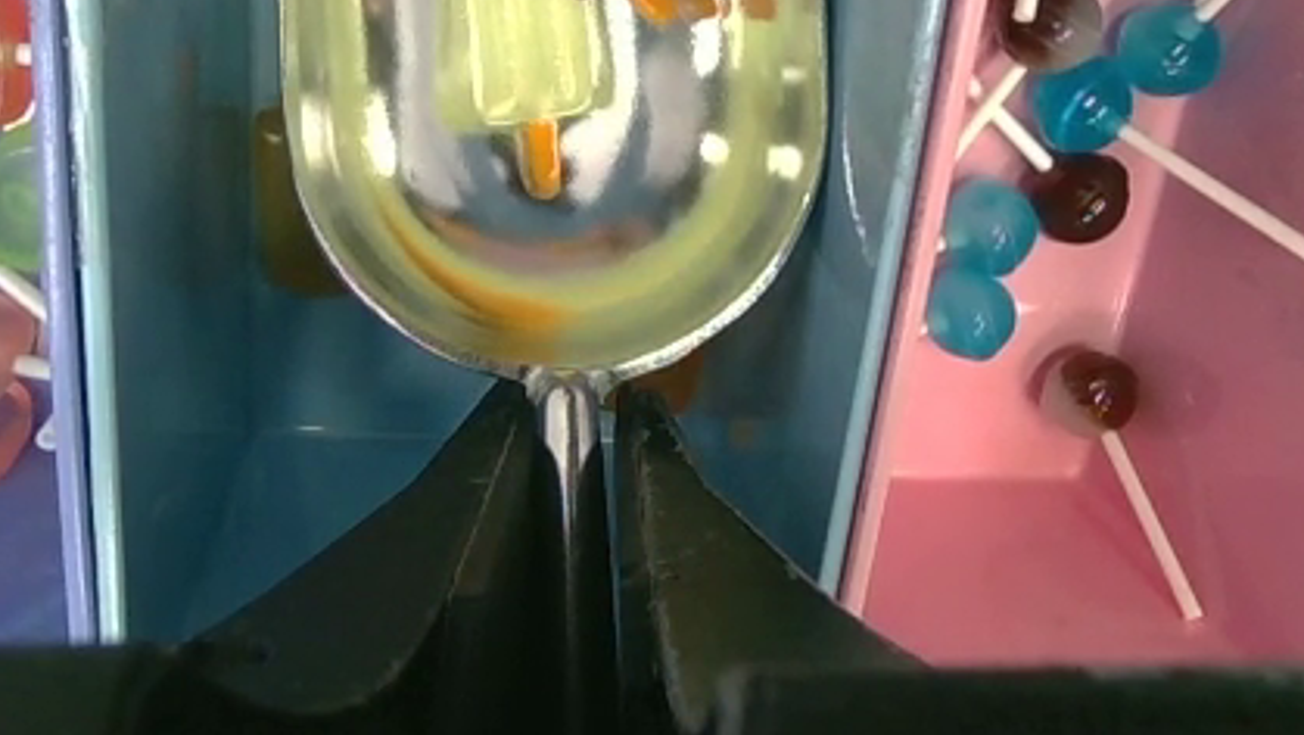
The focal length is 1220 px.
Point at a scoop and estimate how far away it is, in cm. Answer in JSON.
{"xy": [571, 294], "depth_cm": 13.0}
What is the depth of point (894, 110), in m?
0.12
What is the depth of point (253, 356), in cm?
17.4
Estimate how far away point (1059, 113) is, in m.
0.18
